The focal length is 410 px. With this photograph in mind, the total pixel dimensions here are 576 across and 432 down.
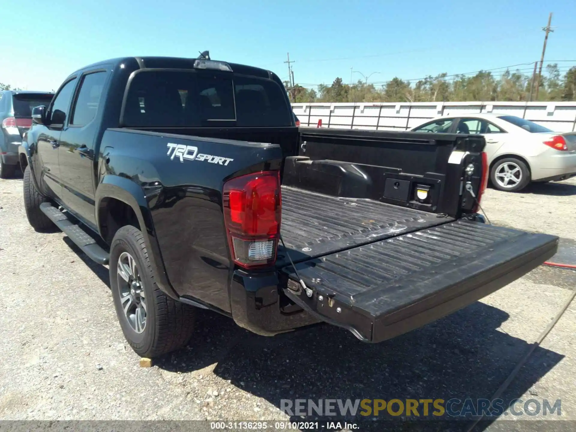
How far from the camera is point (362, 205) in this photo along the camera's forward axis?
3.72 m

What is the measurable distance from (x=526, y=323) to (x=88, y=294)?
12.9 ft

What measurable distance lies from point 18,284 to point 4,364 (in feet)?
4.80

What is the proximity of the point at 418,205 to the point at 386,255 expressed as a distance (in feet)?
3.83

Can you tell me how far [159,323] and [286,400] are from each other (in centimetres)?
92

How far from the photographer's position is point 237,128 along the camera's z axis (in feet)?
13.2

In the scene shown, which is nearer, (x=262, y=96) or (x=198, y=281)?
(x=198, y=281)

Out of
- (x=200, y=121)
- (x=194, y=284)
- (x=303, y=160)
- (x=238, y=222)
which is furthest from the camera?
(x=303, y=160)

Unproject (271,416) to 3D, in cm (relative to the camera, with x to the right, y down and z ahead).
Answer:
(-10, 117, 241)

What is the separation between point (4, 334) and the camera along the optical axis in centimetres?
321

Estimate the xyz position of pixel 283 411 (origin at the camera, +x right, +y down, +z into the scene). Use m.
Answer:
(-0.03, 1.16, 2.46)

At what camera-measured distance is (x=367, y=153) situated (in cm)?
387

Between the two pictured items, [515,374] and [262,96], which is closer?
[515,374]

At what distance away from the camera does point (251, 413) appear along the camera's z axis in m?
2.43

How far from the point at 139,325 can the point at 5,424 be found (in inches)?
35.4

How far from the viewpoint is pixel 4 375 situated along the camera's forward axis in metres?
2.73

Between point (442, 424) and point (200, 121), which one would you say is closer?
point (442, 424)

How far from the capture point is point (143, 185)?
2.57 meters

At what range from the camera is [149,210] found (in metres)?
2.50

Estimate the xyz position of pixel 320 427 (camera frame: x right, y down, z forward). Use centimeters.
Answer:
(18, 120, 235)

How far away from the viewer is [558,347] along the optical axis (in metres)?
3.17

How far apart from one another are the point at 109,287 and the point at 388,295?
122 inches

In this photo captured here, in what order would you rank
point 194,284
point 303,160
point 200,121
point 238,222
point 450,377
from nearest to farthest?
point 238,222, point 194,284, point 450,377, point 200,121, point 303,160
